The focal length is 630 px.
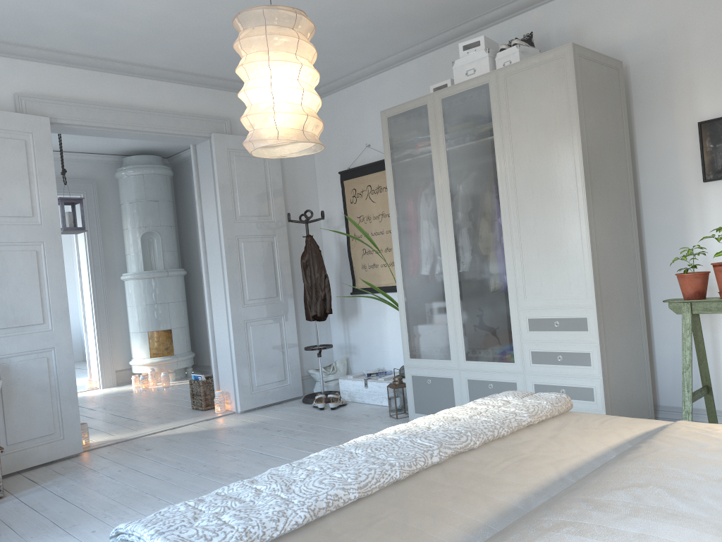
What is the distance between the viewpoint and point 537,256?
3.55 meters

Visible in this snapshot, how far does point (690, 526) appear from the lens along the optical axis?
3.27ft

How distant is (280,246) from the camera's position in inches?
220

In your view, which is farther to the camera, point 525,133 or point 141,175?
point 141,175

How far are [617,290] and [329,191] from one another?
122 inches

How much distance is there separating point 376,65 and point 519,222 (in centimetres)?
232

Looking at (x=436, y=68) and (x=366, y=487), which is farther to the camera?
(x=436, y=68)

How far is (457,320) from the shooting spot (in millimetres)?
3992

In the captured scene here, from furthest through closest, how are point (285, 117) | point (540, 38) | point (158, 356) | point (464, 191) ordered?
point (158, 356), point (464, 191), point (540, 38), point (285, 117)

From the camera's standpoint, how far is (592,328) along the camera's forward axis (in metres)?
3.34

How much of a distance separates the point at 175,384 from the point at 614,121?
5.55 m

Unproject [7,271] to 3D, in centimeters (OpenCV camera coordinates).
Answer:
(-228, -7, 403)

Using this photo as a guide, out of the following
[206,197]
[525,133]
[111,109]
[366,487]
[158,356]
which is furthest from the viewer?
[158,356]

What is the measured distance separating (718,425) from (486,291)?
16.1ft

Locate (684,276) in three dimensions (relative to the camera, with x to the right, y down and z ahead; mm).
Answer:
(1648, -28, 3187)

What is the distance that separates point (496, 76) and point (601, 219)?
1.03 metres

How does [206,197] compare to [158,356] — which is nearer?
[206,197]

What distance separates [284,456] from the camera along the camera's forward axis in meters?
3.83

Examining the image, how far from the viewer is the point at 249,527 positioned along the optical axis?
1224 mm

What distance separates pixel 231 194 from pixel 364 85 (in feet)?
4.93

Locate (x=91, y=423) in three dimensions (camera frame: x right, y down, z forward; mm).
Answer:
(-2336, 1223, 5415)

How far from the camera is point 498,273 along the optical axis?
611 centimetres

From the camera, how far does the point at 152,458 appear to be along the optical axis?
13.4 ft
